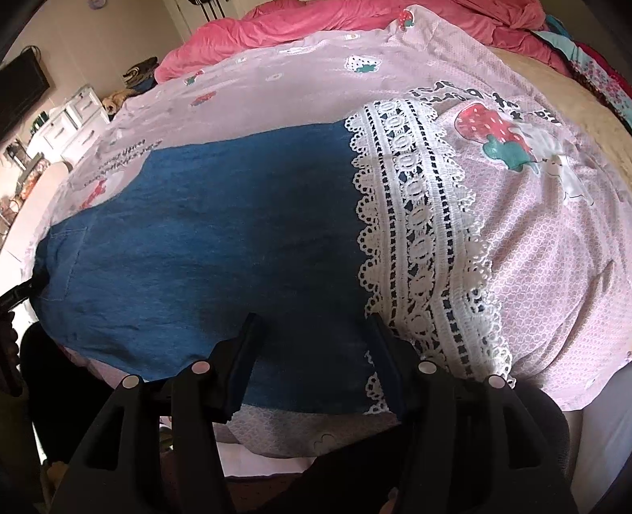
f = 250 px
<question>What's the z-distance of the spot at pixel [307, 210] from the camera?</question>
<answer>148 mm</answer>
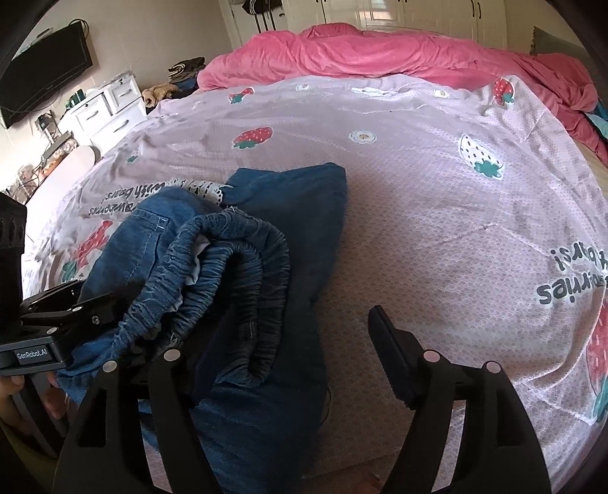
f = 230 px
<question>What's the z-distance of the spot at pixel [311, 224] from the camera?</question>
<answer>150 mm</answer>
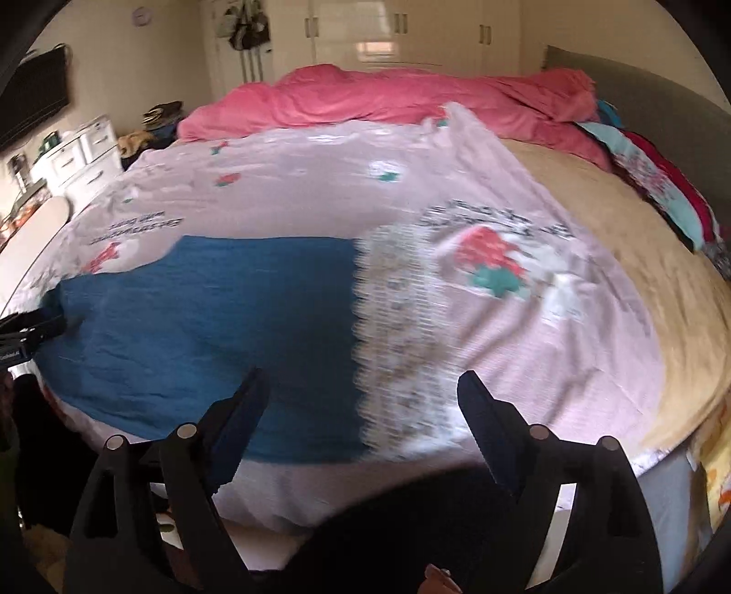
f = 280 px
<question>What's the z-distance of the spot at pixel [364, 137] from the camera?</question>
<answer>549 mm</answer>
